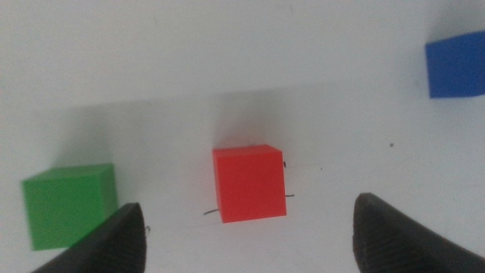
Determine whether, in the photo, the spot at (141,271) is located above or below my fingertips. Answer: below
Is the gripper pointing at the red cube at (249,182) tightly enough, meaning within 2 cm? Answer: no
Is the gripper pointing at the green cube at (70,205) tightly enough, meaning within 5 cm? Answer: no
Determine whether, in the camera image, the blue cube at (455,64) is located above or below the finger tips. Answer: above
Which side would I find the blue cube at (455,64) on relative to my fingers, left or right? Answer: right
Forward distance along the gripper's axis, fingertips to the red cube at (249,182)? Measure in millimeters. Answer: 111 mm
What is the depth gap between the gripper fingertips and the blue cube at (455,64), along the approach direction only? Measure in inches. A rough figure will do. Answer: 8 in
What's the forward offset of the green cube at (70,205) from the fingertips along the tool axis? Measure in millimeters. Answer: 100 mm
